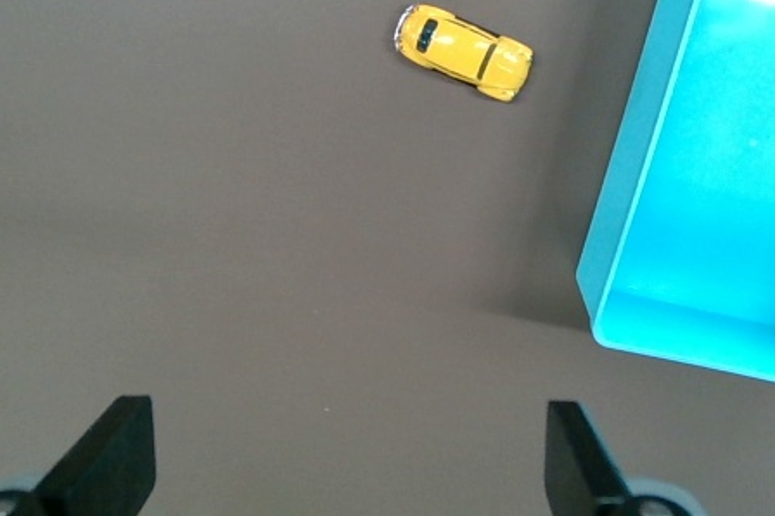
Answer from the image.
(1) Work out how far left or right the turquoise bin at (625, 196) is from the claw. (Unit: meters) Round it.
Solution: right: 0.16 m
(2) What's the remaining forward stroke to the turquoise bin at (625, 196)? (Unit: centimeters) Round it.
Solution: ~28 cm
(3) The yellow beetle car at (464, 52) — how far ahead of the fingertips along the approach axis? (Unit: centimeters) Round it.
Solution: ~37 cm
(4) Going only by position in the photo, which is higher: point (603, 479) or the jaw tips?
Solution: the jaw tips
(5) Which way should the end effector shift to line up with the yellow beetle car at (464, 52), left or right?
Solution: right
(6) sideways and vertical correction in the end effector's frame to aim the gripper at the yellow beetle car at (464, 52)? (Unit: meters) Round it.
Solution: right: 0.06 m, then up: 0.11 m
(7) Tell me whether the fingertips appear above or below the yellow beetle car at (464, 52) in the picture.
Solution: below
